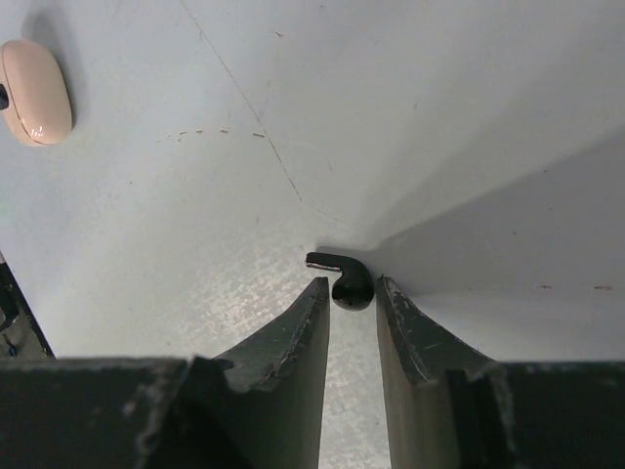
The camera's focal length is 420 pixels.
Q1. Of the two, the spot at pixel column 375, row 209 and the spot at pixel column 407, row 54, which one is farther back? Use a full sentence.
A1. Of the spot at pixel column 375, row 209 and the spot at pixel column 407, row 54, the more remote from the camera is the spot at pixel column 375, row 209.

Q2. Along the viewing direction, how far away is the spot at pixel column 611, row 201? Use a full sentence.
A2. In this image, the depth of the spot at pixel column 611, row 201 is roughly 10 centimeters.

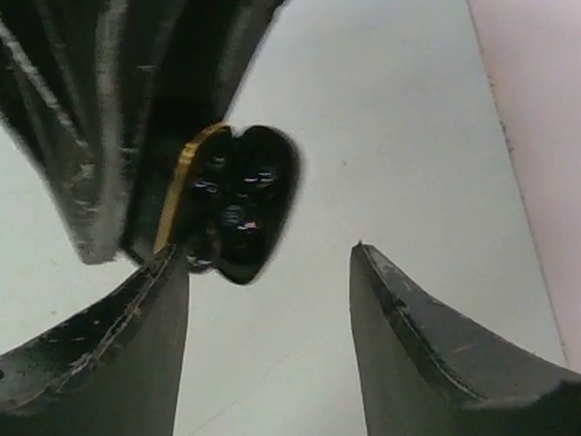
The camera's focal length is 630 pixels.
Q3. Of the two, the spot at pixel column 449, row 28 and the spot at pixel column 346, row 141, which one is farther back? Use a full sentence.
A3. Of the spot at pixel column 449, row 28 and the spot at pixel column 346, row 141, the more remote from the camera is the spot at pixel column 449, row 28.

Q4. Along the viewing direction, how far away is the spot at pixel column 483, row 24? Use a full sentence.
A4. In this image, the depth of the spot at pixel column 483, row 24 is roughly 74 centimeters.

